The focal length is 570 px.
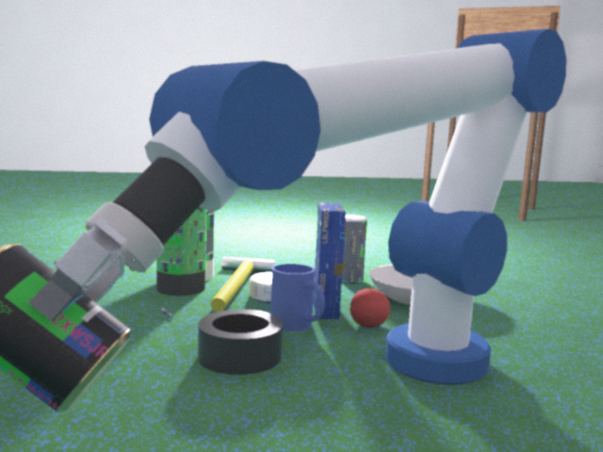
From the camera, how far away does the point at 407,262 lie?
0.74 metres

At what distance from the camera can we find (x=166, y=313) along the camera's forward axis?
92.0 centimetres

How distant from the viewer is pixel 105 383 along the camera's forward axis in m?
0.69

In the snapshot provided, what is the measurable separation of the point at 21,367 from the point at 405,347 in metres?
0.47

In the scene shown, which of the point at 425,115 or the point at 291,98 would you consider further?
the point at 425,115

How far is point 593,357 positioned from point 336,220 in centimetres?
43.3

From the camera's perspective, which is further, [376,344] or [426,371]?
[376,344]

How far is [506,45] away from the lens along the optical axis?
72.3 centimetres

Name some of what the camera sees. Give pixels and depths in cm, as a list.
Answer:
- box [330, 257]: 91.4 cm
- mug [295, 296]: 86.4 cm
- hammer [237, 278]: 106.9 cm

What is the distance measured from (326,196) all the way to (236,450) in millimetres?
2018

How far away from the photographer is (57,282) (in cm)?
39.3

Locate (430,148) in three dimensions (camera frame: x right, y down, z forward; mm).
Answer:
(506, -306, 2208)

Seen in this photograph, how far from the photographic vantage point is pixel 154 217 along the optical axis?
44.9 cm

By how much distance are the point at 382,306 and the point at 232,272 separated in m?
0.42

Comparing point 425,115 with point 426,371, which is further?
point 426,371

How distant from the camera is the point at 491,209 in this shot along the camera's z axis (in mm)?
729

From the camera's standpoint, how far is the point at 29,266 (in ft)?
1.35

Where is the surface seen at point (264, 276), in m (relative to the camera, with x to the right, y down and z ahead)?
(-0.068, 0.093, 1.047)
